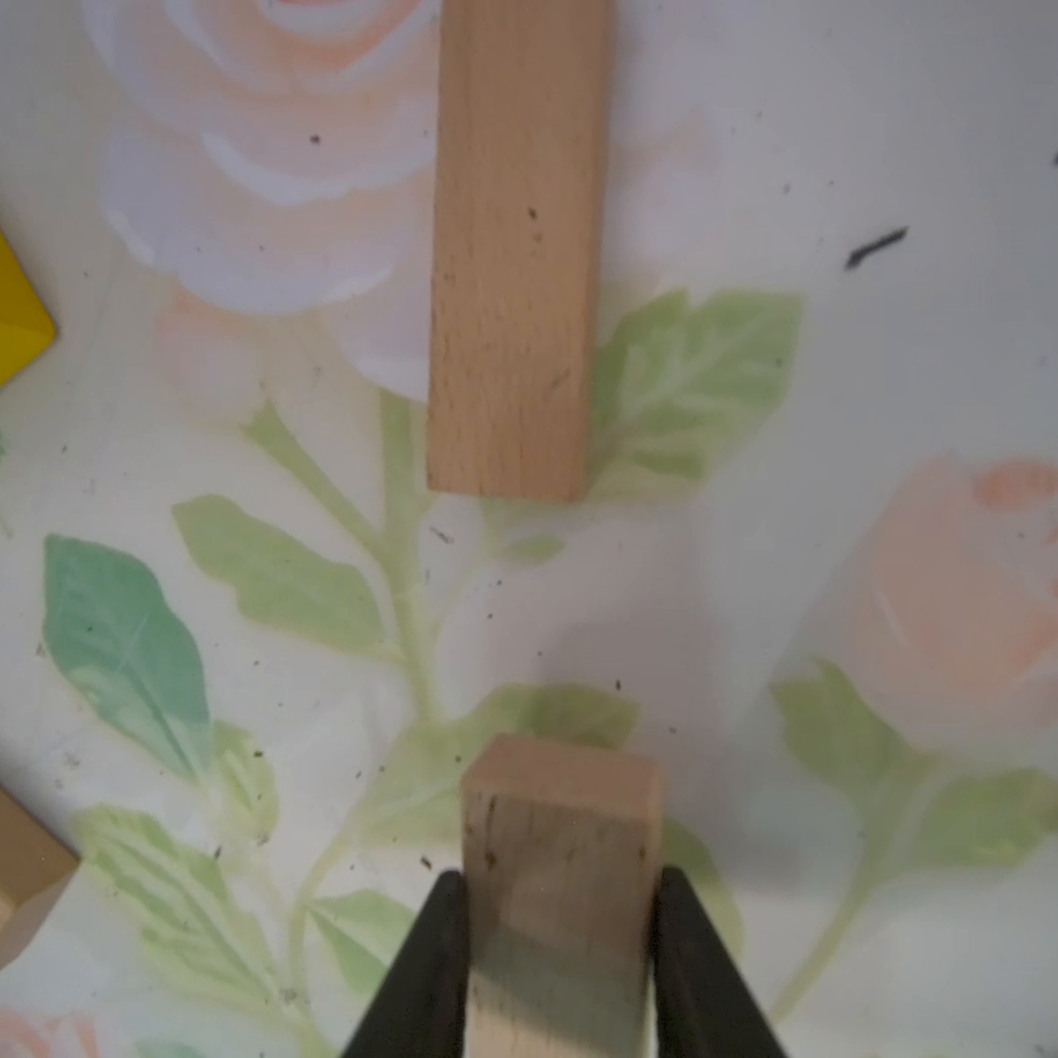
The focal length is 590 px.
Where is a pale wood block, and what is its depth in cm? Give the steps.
Position in the image: (524, 56)
Edge pixels: (433, 243), (597, 251)
Size in the image = √((597 − 433)² + (251 − 243)²) = 164 px
Actual size ≈ 2.5 cm
Distance = focal length × actual size / size in the image = 590 × 2.5 / 164 = 9.0 cm
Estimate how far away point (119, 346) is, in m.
0.113
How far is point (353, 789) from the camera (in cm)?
11.8
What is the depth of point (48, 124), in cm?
11.0
